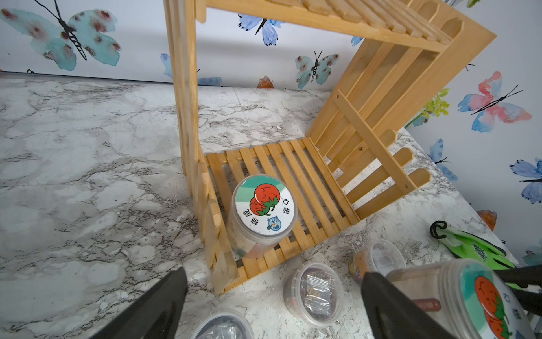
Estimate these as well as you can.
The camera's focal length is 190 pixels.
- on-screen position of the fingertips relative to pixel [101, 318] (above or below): above
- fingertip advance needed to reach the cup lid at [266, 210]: 121 millimeters
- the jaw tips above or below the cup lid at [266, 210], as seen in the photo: below
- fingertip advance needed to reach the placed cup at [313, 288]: 93 millimeters
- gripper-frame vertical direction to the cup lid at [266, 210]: down
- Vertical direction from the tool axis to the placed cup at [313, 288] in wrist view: down
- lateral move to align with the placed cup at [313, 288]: 51 millimeters to the right
